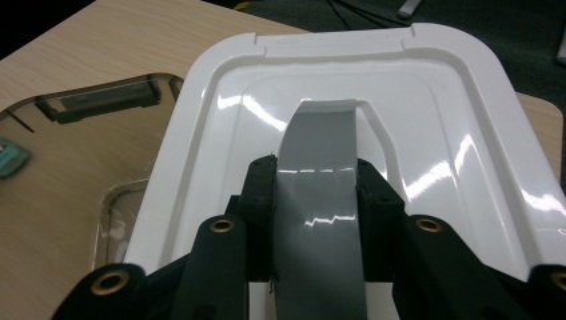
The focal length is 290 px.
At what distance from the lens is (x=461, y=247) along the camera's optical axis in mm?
64

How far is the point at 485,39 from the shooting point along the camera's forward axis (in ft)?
4.635

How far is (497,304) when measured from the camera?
0.162 ft

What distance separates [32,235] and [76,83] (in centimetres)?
24.3

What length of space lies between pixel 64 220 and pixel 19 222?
52 mm

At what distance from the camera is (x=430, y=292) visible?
0.056 metres

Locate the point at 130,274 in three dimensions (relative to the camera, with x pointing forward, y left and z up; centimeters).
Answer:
(6.2, 3.3, -2.5)

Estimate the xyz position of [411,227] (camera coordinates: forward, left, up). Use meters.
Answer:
(0.072, -0.032, -0.017)

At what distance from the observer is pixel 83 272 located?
0.291 metres

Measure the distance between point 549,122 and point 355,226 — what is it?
17.08 inches

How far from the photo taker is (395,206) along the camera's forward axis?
0.079 meters

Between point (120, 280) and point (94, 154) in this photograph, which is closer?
point (120, 280)

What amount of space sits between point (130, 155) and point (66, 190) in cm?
8.1

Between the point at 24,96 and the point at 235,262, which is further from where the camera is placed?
the point at 24,96

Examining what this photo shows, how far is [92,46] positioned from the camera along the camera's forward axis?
0.494 m

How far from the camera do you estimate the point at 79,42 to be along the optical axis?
502mm

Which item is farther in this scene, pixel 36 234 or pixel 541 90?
pixel 541 90
